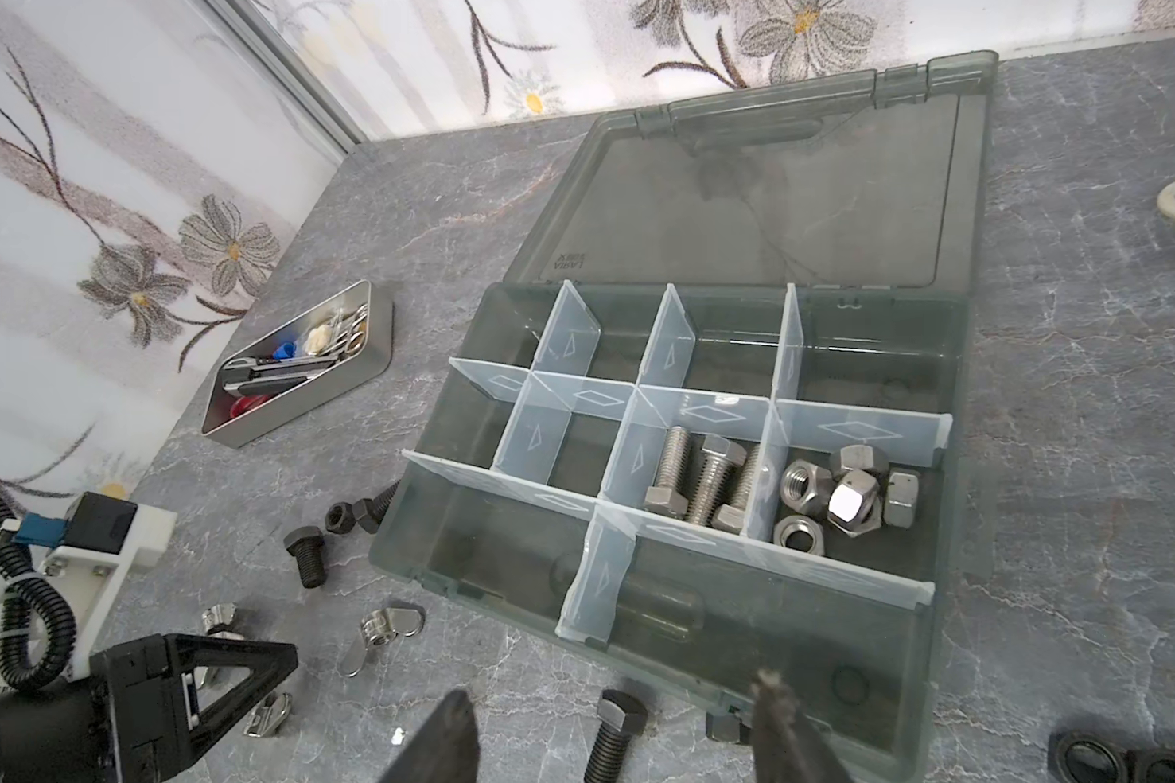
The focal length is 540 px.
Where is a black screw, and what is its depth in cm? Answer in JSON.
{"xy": [307, 543], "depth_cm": 40.5}
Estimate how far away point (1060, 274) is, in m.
0.281
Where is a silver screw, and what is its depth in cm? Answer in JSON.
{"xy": [721, 453], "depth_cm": 28.6}
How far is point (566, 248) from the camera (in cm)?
42.3
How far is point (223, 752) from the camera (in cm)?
37.5
